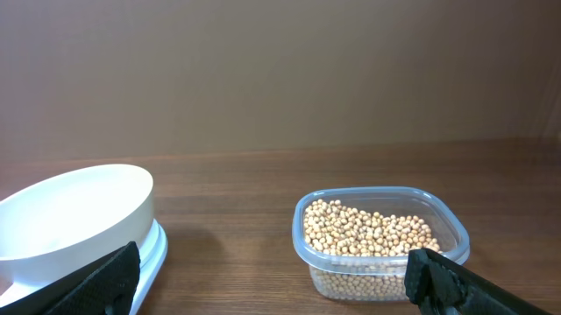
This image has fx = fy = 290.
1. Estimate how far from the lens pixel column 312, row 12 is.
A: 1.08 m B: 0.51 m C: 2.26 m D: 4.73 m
B
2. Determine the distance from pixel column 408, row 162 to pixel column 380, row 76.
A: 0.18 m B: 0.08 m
A
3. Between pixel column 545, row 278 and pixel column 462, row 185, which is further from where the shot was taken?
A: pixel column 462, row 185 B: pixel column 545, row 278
A
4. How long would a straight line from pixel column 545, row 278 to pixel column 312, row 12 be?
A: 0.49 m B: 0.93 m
A
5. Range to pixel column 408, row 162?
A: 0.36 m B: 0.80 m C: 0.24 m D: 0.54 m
D
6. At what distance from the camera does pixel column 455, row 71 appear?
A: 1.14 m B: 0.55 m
B
